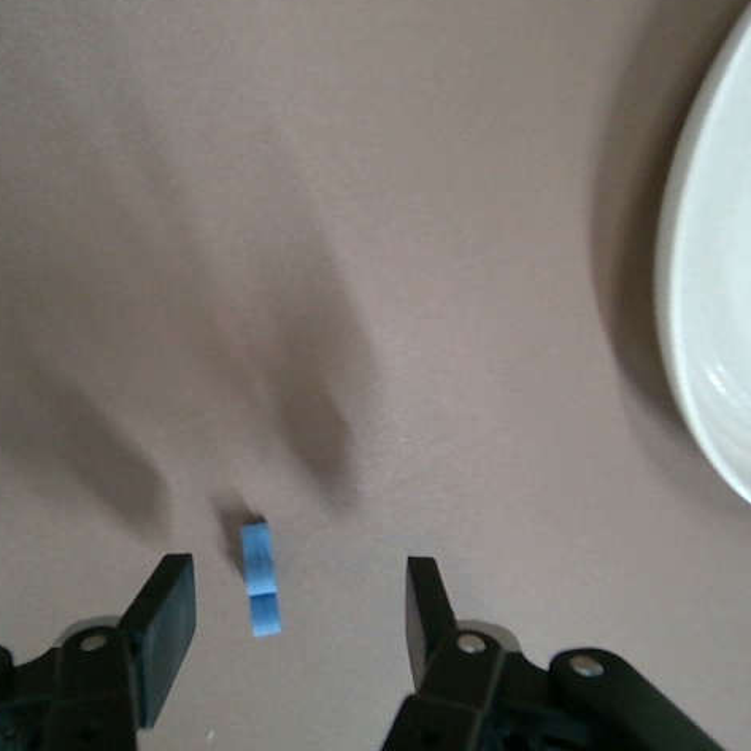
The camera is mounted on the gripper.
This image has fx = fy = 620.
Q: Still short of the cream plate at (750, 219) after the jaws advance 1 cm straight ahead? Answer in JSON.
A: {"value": true}
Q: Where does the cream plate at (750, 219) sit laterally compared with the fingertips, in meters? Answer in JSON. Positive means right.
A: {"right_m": 0.134}
